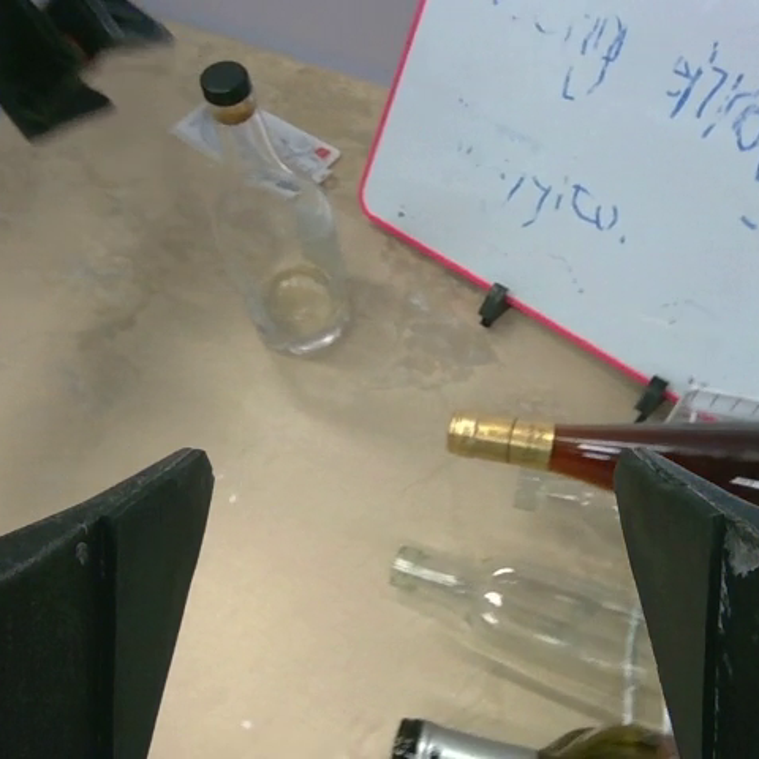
<question>For someone facing the lens head-on, which arm, left or right, could reach the gold foil cap seen at x=497, y=438 without crossing their body?</question>
<answer>left</answer>
<question>Suppose the gold foil cap seen at x=497, y=438 stays put and the gripper edges right from the camera's view. Does the gap between them shrink?</question>
<answer>yes</answer>
